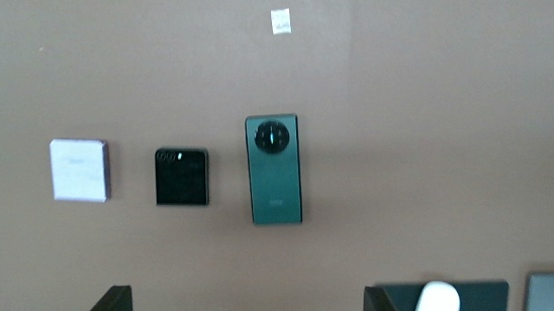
### How far is the small black phone at (181, 168) displaced sideways from the gripper fingers?
Left: 118mm.

### Move the jaws to point at the small white tag at (280, 16): how far each way?
Right: 20mm / up: 204mm.

### If the end effector travels 200mm straight along where it's pointed, does it stop short of the small black phone at (181, 168)? Reply YES or NO.
YES.

### Teleop check — nudging the hand 880mm forward, would it still be short of the small white tag at (280, 16)? Reply YES or NO.
NO.

